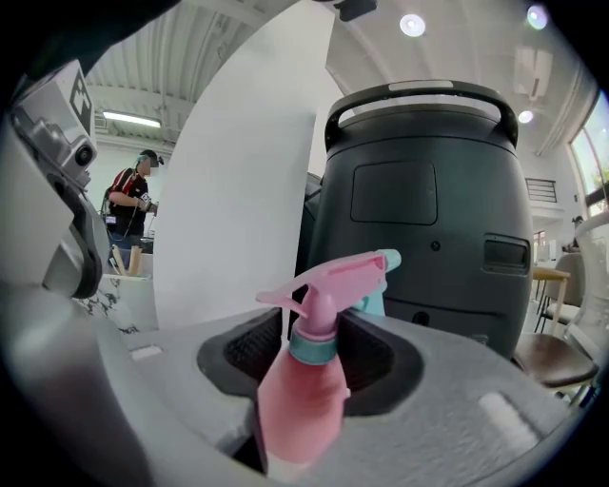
Please tell me the depth of the spot at x=414, y=138 as seen from the camera.
(A) 11 centimetres
(B) 21 centimetres
Answer: (B)
Please tell me the depth of the spot at x=190, y=301 as seen from the camera.
(A) 17 centimetres
(B) 10 centimetres
Answer: (A)
Please tell me the depth of the spot at x=305, y=128 as seen from the camera.
(A) 28 centimetres
(B) 15 centimetres
Answer: (A)
Please tell me the depth of the spot at x=354, y=248 as seen from the camera.
(A) 27 centimetres
(B) 19 centimetres
Answer: (A)
Please tell me the depth of the spot at x=218, y=287 as seen from the camera.
(A) 40 centimetres
(B) 20 centimetres
Answer: (B)
